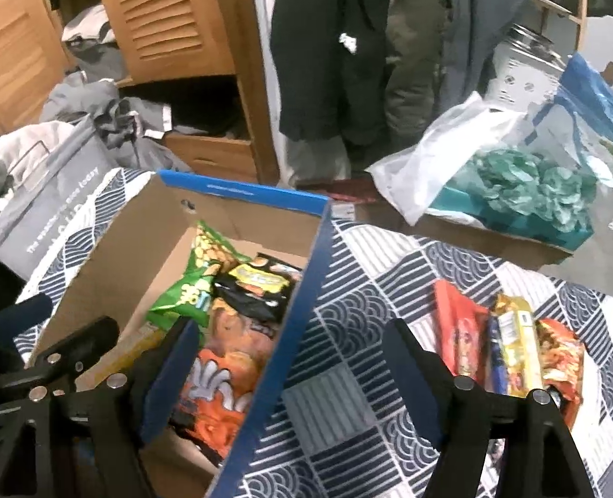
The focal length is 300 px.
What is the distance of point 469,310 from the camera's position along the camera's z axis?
0.258 metres

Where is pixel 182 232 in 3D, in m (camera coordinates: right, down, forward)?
(-0.179, -0.024, 0.404)

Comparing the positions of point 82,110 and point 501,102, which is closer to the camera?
point 501,102

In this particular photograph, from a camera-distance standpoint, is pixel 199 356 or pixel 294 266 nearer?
pixel 199 356

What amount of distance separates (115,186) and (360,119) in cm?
48.5

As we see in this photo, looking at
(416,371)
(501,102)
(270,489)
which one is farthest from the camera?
(501,102)

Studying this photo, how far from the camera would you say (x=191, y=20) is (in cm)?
47.7

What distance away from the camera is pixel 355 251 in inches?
14.17

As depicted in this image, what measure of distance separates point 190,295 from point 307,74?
1.343 feet

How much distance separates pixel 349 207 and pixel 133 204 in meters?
0.488

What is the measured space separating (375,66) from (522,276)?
39.4cm

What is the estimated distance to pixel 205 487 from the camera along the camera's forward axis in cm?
21.0

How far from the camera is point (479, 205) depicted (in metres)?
0.402

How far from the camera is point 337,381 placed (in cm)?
27.2

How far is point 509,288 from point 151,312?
16.37 inches

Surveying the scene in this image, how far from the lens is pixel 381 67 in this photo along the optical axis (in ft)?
1.375

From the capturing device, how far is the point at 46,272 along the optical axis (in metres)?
0.375

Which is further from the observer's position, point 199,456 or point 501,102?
point 501,102

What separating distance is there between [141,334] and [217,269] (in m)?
0.108

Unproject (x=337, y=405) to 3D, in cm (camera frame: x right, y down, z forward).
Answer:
(3.1, 15.1, 25.6)

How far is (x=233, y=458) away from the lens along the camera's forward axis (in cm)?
16.7

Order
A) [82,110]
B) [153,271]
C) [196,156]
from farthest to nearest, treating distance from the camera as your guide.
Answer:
1. [196,156]
2. [82,110]
3. [153,271]

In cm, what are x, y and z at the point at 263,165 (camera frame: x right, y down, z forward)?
(-12.1, -24.0, 82.1)
